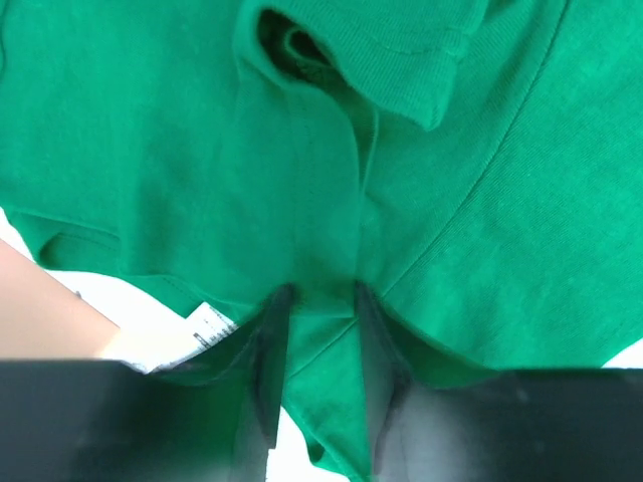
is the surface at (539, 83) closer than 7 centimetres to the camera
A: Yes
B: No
B
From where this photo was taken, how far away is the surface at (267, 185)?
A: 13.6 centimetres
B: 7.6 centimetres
A
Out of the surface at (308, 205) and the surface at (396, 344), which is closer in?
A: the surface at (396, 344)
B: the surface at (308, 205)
A
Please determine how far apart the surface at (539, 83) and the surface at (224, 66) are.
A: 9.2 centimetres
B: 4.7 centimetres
A
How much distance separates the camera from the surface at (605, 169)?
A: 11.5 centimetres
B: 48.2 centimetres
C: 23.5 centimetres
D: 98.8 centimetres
A
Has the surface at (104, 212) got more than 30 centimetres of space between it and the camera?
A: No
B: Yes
A
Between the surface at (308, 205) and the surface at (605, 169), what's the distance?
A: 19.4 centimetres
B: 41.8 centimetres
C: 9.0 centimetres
C
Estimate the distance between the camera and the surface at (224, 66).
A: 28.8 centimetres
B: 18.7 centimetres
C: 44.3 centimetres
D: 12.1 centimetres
D
